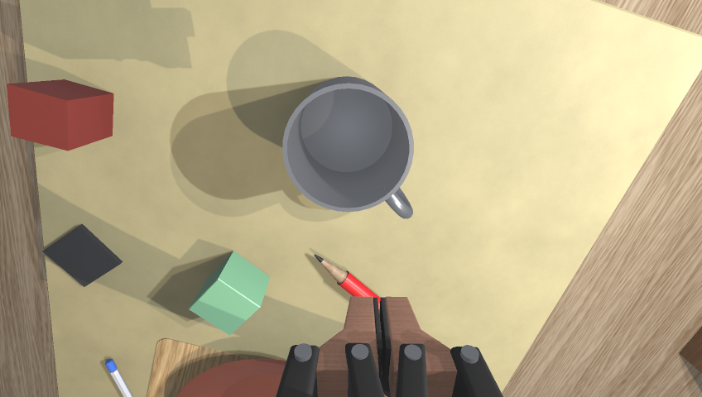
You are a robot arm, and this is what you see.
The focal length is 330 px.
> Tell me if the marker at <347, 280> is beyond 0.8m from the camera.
Nope
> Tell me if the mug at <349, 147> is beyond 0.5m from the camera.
Nope
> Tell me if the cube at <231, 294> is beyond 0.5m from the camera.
Nope
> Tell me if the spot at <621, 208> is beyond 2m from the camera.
Nope
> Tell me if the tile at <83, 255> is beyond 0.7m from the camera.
Nope
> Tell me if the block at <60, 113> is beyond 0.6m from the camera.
Nope
